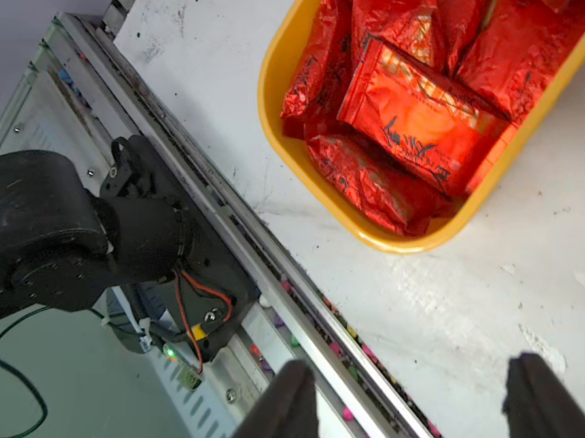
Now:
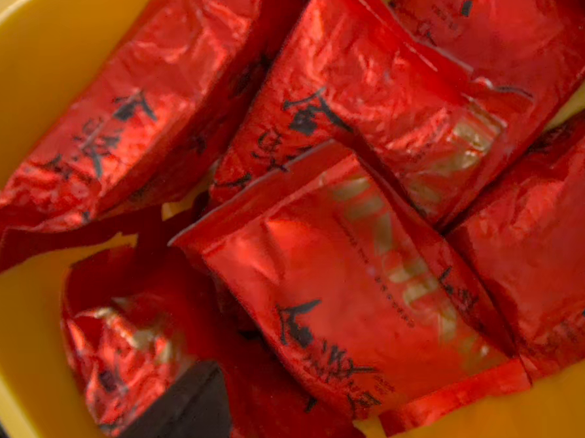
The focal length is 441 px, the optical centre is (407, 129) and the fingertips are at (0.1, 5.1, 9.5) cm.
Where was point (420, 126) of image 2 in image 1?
[408, 27]
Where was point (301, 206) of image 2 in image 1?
[373, 76]
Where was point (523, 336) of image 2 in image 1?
[507, 109]
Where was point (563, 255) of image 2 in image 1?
[504, 59]
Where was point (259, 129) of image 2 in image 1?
[355, 60]
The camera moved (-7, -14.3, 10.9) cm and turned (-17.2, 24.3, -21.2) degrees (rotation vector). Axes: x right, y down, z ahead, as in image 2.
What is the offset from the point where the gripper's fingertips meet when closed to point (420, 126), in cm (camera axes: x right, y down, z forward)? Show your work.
Same point in image 1: (408, 27)
Lens distortion: small
Corrected for the turn = (408, 27) rotated by (17.2, -24.3, 21.2) degrees = (275, -172)
Parallax in y = -172 - 126 = -298 px
Pixels from centre = -172 - 129 = -301 px
Depth = (focal length * move down - pixels from centre * move ahead) / parallax = (441 * (-14.3) - (-301) * 10.9) / (-298) = (-6306.3 - (-3280.9)) / (-298) = -3025.4 / (-298) = 10.2 cm
Right of the camera = (x - centre x) * depth / focal length = (420 - 407) * 10.2 / 441 = 0.3 cm
Down from the camera = (y - centre y) * depth / focal length = (126 - 129) * 10.2 / 441 = -0.1 cm
From the fingertips = (right, down, depth) - fingertips = (0.3, -0.1, 10.2) - (0.1, 5.1, 9.5) = (0.2, -5.2, 0.7) cm
Between the fingers? no
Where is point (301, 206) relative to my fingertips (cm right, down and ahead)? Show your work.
Same point in image 1: (373, 76)
Lens distortion: small
Corrected for the turn = (373, 76) rotated by (17.2, -24.3, 21.2) degrees = (212, -135)
Parallax in y = -135 - 206 = -341 px
Pixels from centre = -135 - 129 = -264 px
Depth = (focal length * move down - pixels from centre * move ahead) / parallax = (441 * (-14.3) - (-264) * 10.9) / (-341) = (-6306.3 - (-2877.6)) / (-341) = -3428.7 / (-341) = 10.1 cm
Right of the camera ~ -2.4 cm
Down from the camera ~ 1.6 cm
From the fingertips = (right, down, depth) - fingertips = (-2.4, 1.6, 10.1) - (0.1, 5.1, 9.5) = (-2.5, -3.5, 0.6) cm
Between the fingers? no
